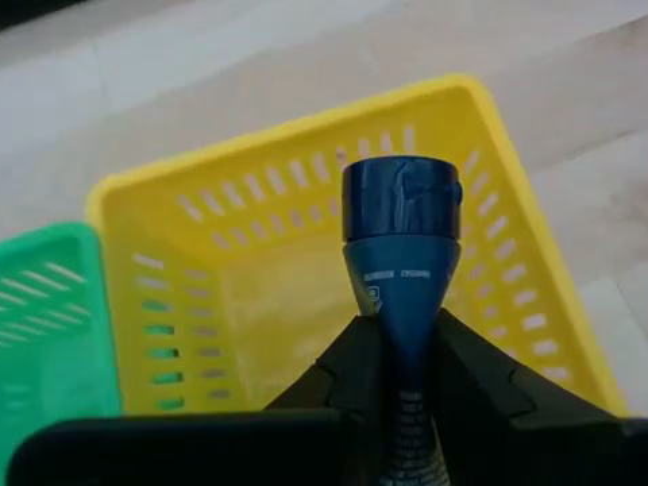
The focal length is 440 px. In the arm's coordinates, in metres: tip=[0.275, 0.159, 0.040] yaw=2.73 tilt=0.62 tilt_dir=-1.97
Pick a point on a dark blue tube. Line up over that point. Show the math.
Dark blue tube: at (400, 257)
Where the gripper would land: (401, 324)
Gap right in the picture ≈ -0.001 m
Gap up in the picture ≈ 0.010 m
Picture right, in the arm's axes = (cos(yaw), sin(yaw)) = (cos(2.73), sin(2.73)) = (-0.916, 0.400)
Picture up, in the arm's axes = (-sin(yaw), cos(yaw)) = (-0.400, -0.916)
Move = gap right · picture right + gap up · picture up = -0.001 · (-0.916, 0.400) + 0.010 · (-0.400, -0.916) = (-0.003, -0.010) m
New position = tip + move = (0.275, 0.159) + (-0.003, -0.010) = (0.272, 0.149) m
Distance to move = √((-0.003)² + (-0.010)²) = 0.010 m
Lined up already (within 0.02 m)? 0.010 < 0.02, so yes
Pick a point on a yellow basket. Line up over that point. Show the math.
Yellow basket: at (513, 182)
Where the gripper would land: (401, 324)
Gap right in the picture ≈ 0.029 m
Gap up in the picture ≈ 0.034 m
Picture right, in the arm's axes = (cos(yaw), sin(yaw)) = (cos(2.73), sin(2.73)) = (-0.916, 0.400)
Picture up, in the arm's axes = (-sin(yaw), cos(yaw)) = (-0.400, -0.916)
Move = gap right · picture right + gap up · picture up = 0.029 · (-0.916, 0.400) + 0.034 · (-0.400, -0.916) = (-0.040, -0.020) m
New position = tip + move = (0.275, 0.159) + (-0.040, -0.020) = (0.235, 0.139) m
Distance to move = √((-0.040)² + (-0.020)²) = 0.045 m
Lined up already (within 0.02 m)? 0.045 ≥ 0.02, so no
